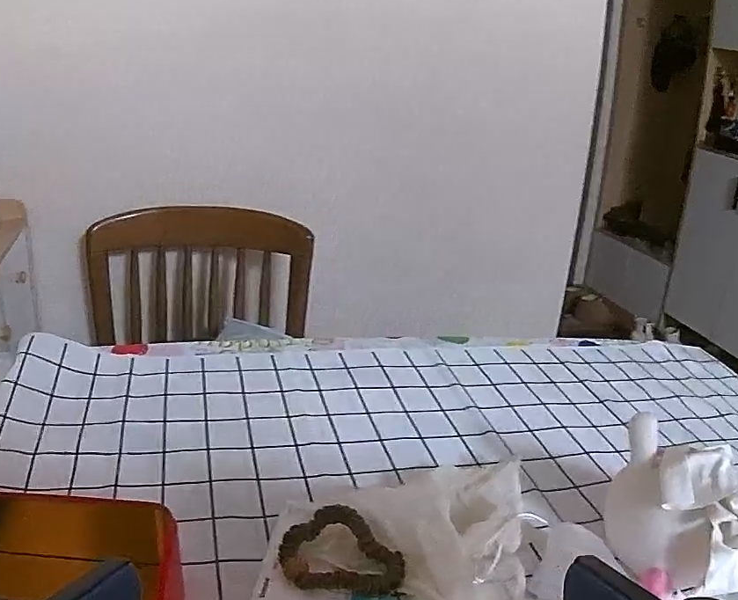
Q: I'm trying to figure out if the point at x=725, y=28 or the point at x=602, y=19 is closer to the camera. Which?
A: The point at x=602, y=19.
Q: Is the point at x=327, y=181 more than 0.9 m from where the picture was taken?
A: Yes.
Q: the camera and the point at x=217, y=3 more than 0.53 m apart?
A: Yes.
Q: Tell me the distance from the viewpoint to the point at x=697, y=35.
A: 2.90 m.
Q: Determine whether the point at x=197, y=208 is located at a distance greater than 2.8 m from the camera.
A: No.
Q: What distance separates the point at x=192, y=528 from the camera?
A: 0.46 m.
